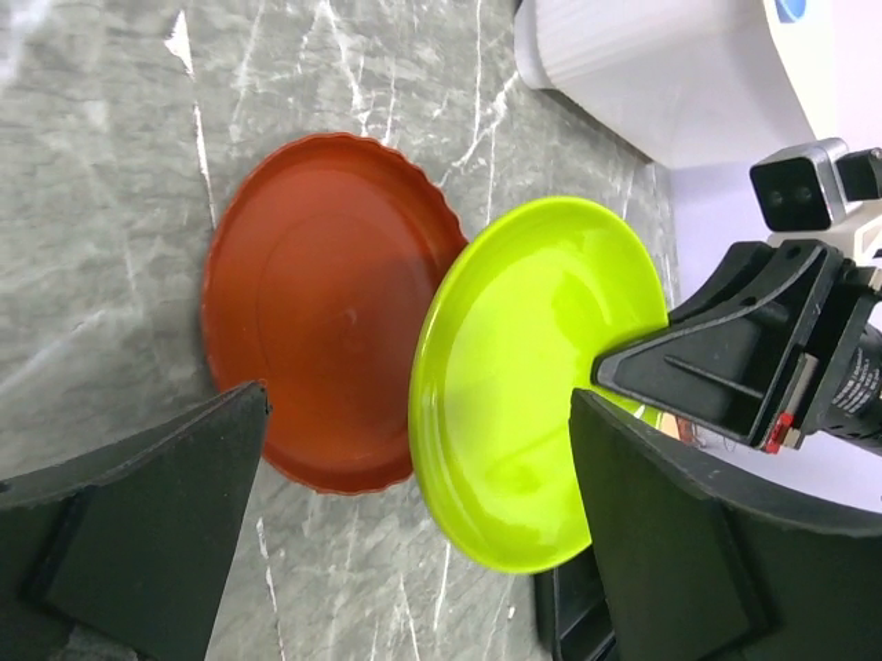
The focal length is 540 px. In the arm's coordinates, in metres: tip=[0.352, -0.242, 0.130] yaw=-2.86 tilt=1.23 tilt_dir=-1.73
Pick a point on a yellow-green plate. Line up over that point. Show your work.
Yellow-green plate: at (556, 282)
Spot straight below the gripper: (216, 399)
Gap right in the image ≈ 0.092 m
Gap up in the image ≈ 0.051 m
Image right, in the arm's axes = (cos(yaw), sin(yaw)) = (cos(-2.86), sin(-2.86)) = (-0.961, -0.278)
Image up, in the arm's axes = (-sin(yaw), cos(yaw)) = (0.278, -0.961)
Move = gap right × image right + gap up × image up = 0.092 × (-0.961, -0.278) + 0.051 × (0.278, -0.961) = (-0.074, -0.075) m
Target = tip + move = (0.352, -0.242) + (-0.074, -0.075) = (0.278, -0.317) m
Length of the move = √((-0.074)² + (-0.075)²) = 0.105 m
Already lined up (within 0.02 m)? 0.105 ≥ 0.02, so no
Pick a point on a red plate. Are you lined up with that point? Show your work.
Red plate: at (335, 247)
Spot straight below the gripper: (216, 399)
Gap right in the image ≈ 0.054 m
Gap up in the image ≈ 0.078 m
Image right, in the arm's axes = (cos(yaw), sin(yaw)) = (cos(-2.86), sin(-2.86)) = (-0.961, -0.278)
Image up, in the arm's axes = (-sin(yaw), cos(yaw)) = (0.278, -0.961)
Move = gap right × image right + gap up × image up = 0.054 × (-0.961, -0.278) + 0.078 × (0.278, -0.961) = (-0.030, -0.090) m
Target = tip + move = (0.352, -0.242) + (-0.030, -0.090) = (0.322, -0.332) m
Length of the move = √((-0.030)² + (-0.090)²) = 0.095 m
Lined up (within 0.02 m)? 0.095 ≥ 0.02, so no
